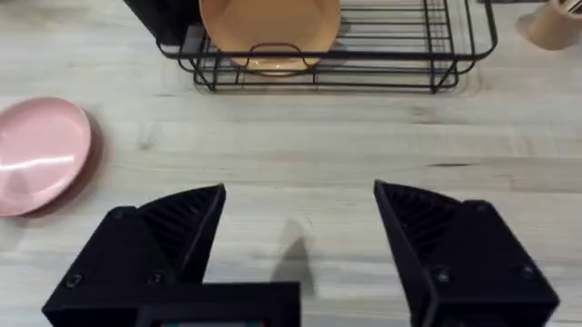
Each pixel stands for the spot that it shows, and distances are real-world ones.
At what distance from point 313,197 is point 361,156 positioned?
0.274 ft

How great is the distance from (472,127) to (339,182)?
19.1 centimetres

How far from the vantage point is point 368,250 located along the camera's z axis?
39.0 cm

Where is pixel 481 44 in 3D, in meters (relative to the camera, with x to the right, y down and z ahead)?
(0.273, -0.167, 0.486)

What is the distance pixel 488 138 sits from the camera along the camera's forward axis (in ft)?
1.41

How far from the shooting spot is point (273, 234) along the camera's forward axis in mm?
406

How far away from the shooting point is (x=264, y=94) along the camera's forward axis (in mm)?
483

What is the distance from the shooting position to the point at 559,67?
46.1cm

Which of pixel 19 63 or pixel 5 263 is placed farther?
pixel 19 63

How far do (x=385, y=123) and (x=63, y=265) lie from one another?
17.68 inches

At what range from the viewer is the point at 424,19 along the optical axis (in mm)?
512

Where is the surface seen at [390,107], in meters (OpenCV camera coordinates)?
(0.132, -0.071, 0.458)

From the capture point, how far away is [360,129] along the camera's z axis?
0.45 meters

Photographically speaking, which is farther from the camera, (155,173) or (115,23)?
(115,23)

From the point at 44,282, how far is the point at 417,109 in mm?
524

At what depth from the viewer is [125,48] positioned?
539mm

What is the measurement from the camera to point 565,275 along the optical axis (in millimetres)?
364

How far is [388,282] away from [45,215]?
0.45 m

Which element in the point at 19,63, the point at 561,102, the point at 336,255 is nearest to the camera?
the point at 336,255

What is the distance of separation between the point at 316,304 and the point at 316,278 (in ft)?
0.09

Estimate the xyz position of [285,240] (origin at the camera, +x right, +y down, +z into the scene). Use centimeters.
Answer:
(-1.1, 9.9, 40.2)

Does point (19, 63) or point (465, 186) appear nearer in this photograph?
point (465, 186)

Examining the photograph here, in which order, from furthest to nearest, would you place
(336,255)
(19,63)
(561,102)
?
(19,63) > (561,102) > (336,255)
